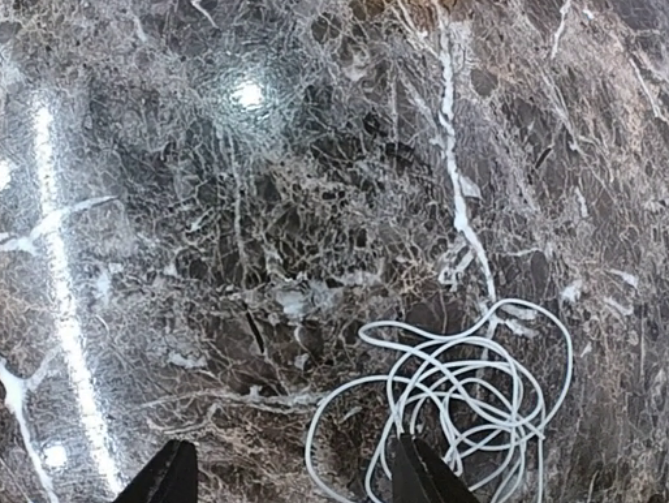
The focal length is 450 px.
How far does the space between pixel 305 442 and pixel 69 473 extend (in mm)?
106

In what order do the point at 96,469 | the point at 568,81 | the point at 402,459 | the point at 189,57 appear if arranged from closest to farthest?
1. the point at 402,459
2. the point at 96,469
3. the point at 189,57
4. the point at 568,81

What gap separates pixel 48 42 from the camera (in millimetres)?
178

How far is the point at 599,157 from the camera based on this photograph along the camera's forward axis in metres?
0.22

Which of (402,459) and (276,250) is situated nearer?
(402,459)

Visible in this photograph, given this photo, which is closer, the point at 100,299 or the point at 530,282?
the point at 100,299

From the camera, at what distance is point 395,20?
0.21 metres

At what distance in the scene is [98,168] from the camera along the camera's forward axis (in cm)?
17.5

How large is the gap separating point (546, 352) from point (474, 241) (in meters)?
0.07

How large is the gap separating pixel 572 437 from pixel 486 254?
10.6 centimetres

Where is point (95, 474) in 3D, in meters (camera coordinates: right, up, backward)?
(-0.101, -0.098, -0.157)

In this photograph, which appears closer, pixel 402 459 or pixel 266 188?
pixel 402 459

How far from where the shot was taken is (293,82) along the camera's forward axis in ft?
0.64

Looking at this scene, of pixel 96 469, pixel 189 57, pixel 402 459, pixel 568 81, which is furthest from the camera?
pixel 568 81

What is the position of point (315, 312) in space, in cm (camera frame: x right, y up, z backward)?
(-0.8, -2.5, -18.2)

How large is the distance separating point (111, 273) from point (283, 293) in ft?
0.24

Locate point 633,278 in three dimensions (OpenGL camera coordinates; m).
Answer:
(0.166, -0.016, -0.210)

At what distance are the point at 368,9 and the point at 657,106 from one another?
0.658 ft

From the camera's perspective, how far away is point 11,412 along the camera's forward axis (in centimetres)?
15.4

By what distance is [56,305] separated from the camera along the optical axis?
0.540 ft

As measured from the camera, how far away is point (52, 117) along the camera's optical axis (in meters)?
0.17

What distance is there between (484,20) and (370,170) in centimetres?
11.8

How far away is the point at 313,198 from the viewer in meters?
0.19
